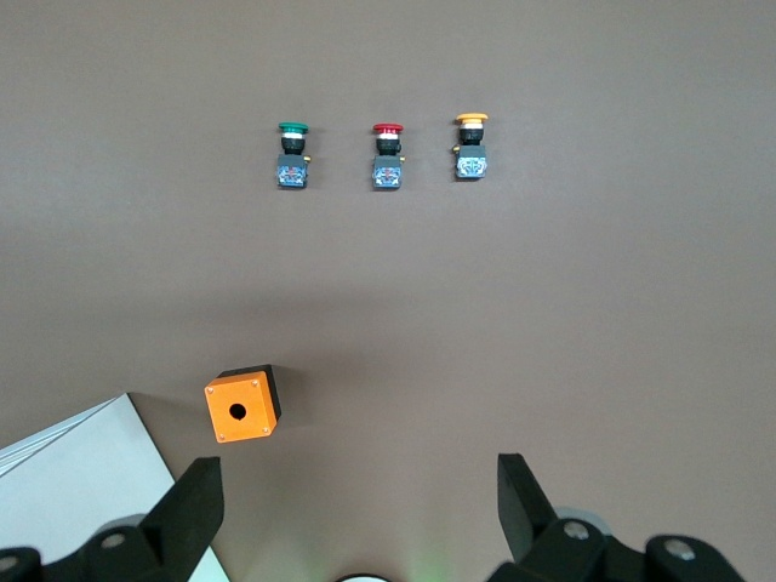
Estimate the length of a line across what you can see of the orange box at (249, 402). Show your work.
Real size ≈ 8.7 cm
Edges: (209, 411), (277, 397)
Size in pixels = √((277 - 209)² + (411 - 397)²) = 69 px
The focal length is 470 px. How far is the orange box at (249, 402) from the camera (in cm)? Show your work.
Depth = focal length · real size / size in pixels = 470 · 8.7 / 69 = 59.3 cm
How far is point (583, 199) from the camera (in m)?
0.615
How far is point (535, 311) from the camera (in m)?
0.640
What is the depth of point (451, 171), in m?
0.611
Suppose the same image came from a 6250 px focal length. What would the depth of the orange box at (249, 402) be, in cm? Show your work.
Depth = focal length · real size / size in pixels = 6250 · 8.7 / 69 = 788.0 cm
